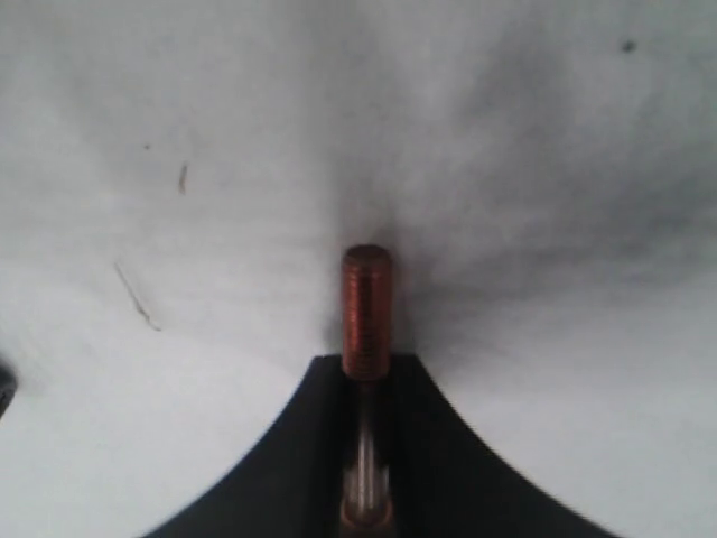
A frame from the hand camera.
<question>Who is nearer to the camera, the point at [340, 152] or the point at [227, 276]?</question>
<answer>point at [340, 152]</answer>
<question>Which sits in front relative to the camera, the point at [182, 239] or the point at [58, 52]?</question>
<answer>point at [58, 52]</answer>
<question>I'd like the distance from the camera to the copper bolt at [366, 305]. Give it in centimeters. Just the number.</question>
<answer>10.1</answer>
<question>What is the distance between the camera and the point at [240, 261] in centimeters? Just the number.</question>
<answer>11.8</answer>
